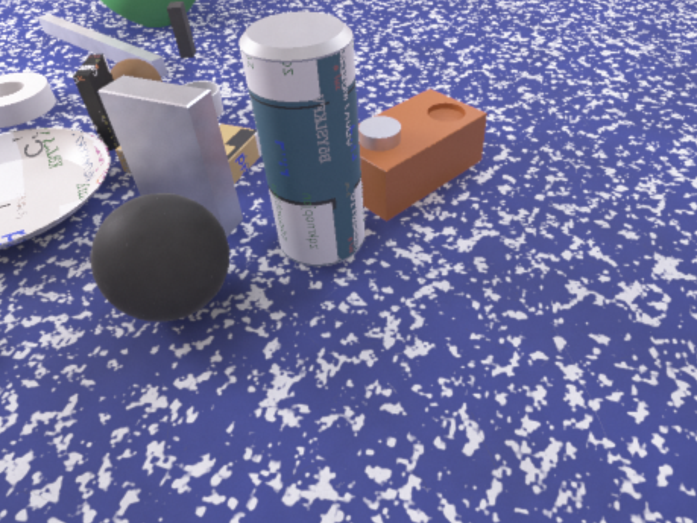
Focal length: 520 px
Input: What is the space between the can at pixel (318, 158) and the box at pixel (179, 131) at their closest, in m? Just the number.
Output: 0.03
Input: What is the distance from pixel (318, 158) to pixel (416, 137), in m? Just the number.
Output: 0.11
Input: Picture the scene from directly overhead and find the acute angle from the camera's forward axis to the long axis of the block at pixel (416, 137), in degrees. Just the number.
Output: 53
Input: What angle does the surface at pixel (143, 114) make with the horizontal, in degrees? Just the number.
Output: 90
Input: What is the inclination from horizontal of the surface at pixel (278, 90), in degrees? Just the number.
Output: 90
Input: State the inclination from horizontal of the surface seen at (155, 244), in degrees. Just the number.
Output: 38
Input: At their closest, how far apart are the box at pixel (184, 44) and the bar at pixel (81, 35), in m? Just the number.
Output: 0.03
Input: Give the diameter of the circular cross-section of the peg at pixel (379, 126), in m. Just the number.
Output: 0.03
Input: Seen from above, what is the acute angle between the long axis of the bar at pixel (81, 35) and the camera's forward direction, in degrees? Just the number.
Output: 47
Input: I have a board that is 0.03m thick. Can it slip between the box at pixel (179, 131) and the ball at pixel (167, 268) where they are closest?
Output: No
